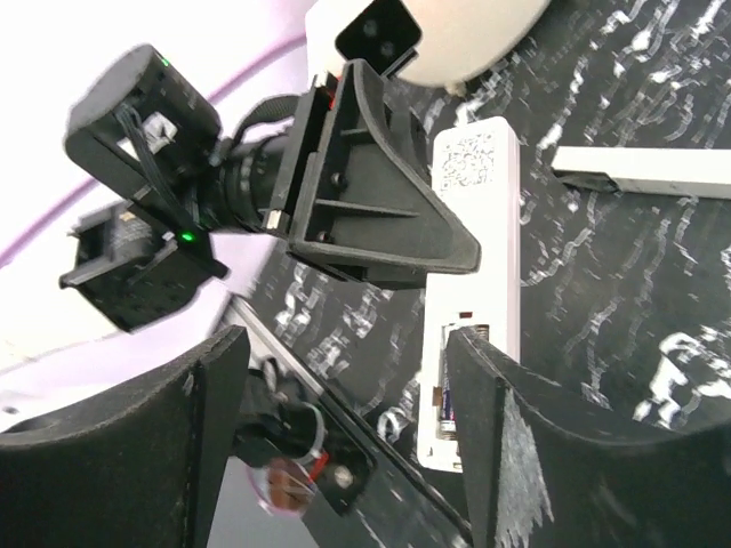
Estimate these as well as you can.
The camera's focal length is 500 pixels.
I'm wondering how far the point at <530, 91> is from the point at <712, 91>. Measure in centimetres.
About 17.2 cm.
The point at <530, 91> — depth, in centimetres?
About 51.7 cm.
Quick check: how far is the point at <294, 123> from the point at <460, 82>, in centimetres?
About 39.0 cm.
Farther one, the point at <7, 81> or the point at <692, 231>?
The point at <7, 81>.
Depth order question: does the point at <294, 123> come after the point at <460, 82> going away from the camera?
Nope.
